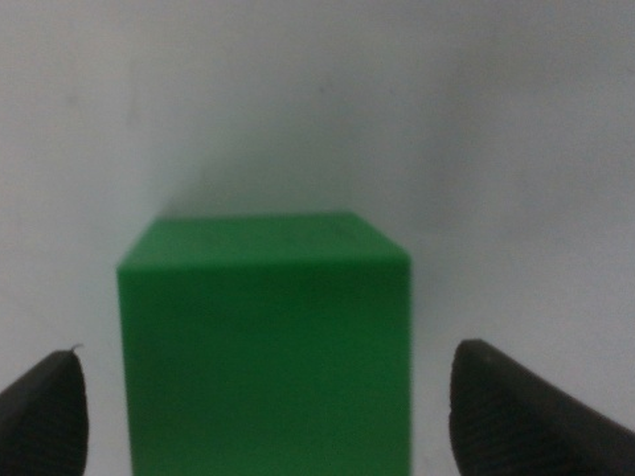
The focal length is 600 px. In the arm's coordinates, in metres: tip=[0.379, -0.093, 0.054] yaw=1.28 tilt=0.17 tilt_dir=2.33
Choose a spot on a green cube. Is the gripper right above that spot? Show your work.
Green cube: pixel (266, 296)
Where the gripper would land: (266, 394)
Gap right in the picture ≈ -0.001 m
Gap up in the picture ≈ 0.023 m
Picture right, in the arm's axes = (cos(yaw), sin(yaw)) = (cos(1.28), sin(1.28)) = (0.287, 0.958)
Picture up, in the arm's axes = (-sin(yaw), cos(yaw)) = (-0.958, 0.287)
Move = gap right * picture right + gap up * picture up = -0.001 * (0.287, 0.958) + 0.023 * (-0.958, 0.287) = (-0.022, 0.006) m
New position = tip + move = (0.379, -0.093) + (-0.022, 0.006) = (0.357, -0.087) m
Distance to move = sqrt((-0.022)^2 + 0.006^2) = 0.023 m
Lined up (within 0.02 m)? 0.023 >= 0.02, so no
